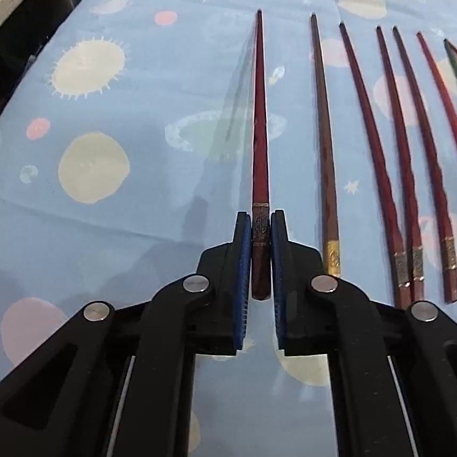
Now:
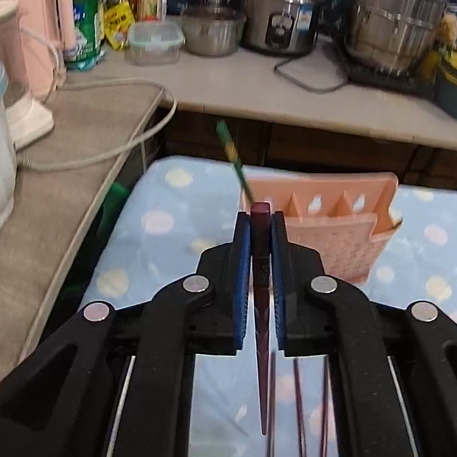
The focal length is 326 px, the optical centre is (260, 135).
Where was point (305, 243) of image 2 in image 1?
out of view
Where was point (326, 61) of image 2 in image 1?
out of view
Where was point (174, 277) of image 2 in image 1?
out of view
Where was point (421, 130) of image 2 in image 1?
out of view
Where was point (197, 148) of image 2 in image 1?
out of view
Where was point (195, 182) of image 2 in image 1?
out of view
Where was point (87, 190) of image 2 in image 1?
out of view
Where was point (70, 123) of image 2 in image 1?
out of view
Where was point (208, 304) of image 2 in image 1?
on the gripper
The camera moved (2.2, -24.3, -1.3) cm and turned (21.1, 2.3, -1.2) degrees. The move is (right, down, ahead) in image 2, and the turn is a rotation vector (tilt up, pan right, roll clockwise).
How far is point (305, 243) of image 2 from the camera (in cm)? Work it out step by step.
In image 1: out of view, so can't triangulate
Depth ≈ 32.0 cm
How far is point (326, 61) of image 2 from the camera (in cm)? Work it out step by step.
In image 1: out of view, so can't triangulate
Depth ≈ 99.2 cm
